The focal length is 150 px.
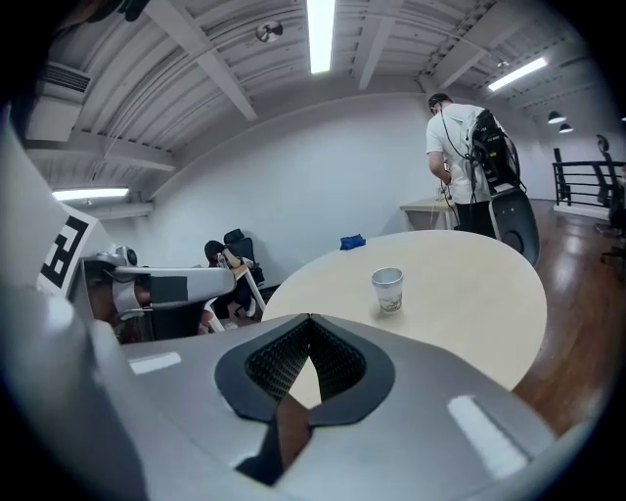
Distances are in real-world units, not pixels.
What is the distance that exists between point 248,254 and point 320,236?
3.366 ft

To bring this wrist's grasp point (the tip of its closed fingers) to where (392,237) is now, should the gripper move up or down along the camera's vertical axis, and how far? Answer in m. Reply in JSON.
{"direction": "up", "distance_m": 0.110}

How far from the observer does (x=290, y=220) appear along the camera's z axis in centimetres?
198.5

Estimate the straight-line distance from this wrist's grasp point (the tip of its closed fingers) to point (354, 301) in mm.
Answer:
333

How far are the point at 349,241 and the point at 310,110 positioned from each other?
1980mm

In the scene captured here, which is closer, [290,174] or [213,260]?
[213,260]

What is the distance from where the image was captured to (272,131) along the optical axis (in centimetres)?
166.6

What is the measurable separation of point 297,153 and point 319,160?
1.002 ft

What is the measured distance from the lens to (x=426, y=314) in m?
0.254

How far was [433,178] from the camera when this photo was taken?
170.0 cm

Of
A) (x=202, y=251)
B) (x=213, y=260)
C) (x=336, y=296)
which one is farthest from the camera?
(x=202, y=251)

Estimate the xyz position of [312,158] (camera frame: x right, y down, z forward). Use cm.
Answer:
(-1.9, -116.8, 176.2)

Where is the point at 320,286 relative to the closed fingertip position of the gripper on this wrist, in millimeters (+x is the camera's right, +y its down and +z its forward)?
(32, 98, 450)

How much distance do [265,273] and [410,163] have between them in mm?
2670

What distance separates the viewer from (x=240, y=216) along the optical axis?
197.1 cm

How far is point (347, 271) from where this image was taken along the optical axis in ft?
1.956

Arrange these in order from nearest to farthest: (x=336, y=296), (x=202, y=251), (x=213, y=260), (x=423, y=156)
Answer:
(x=336, y=296) → (x=213, y=260) → (x=423, y=156) → (x=202, y=251)

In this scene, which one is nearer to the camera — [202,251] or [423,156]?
[423,156]

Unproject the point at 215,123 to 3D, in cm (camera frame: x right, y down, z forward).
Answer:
(-145.6, -182.7, 155.2)

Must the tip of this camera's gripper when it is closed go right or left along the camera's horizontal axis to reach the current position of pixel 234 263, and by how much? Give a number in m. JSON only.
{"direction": "left", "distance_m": 0.822}

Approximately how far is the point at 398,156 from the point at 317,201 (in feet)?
4.306

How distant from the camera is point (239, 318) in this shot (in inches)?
69.05

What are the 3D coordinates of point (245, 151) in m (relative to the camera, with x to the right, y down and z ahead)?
(-0.961, -1.337, 1.734)

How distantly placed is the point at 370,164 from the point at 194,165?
103.92 inches

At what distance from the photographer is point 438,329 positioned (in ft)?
0.685

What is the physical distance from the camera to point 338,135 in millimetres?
1666
